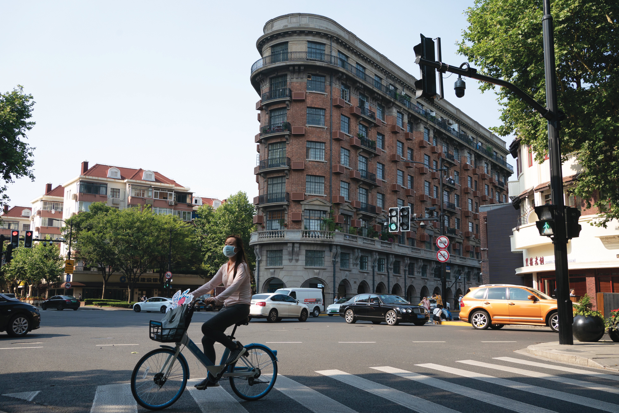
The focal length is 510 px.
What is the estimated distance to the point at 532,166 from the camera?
1181 inches

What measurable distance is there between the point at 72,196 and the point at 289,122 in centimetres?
4424

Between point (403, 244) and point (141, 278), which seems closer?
point (403, 244)

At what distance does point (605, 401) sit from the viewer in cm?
621

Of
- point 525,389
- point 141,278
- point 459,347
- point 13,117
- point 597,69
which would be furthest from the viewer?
point 141,278

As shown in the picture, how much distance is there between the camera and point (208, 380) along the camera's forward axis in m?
5.89

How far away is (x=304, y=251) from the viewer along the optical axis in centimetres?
4366

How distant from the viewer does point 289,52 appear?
45.2 metres

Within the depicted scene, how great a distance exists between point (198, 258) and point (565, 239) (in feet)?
199

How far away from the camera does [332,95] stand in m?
46.5

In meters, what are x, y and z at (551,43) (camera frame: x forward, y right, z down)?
(12.70, 6.05, -4.07)

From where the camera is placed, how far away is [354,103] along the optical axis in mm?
49094

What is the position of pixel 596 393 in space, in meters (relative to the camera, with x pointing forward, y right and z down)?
(6.75, 3.81, 2.47)

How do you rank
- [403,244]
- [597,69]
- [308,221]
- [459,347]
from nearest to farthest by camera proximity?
[459,347] → [597,69] → [308,221] → [403,244]

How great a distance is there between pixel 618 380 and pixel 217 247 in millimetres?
55072

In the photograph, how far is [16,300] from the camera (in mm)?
14859

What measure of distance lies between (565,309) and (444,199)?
2076 inches

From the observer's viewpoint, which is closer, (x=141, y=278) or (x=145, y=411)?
(x=145, y=411)

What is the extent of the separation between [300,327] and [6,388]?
14442 millimetres

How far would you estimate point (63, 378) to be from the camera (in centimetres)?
750

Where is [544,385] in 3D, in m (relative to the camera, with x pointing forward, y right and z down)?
(7.27, 3.36, 2.56)

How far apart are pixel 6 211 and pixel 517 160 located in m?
49.2

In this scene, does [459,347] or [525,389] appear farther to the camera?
[459,347]
